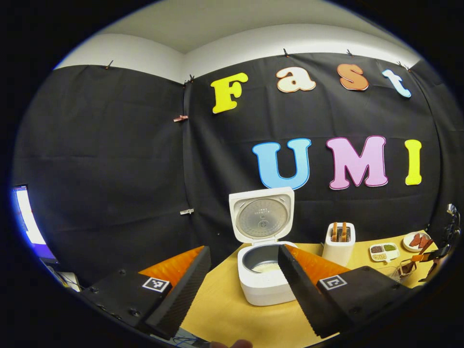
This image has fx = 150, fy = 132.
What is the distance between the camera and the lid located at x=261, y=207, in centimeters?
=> 54.9
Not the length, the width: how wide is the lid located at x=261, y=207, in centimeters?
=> 23.9
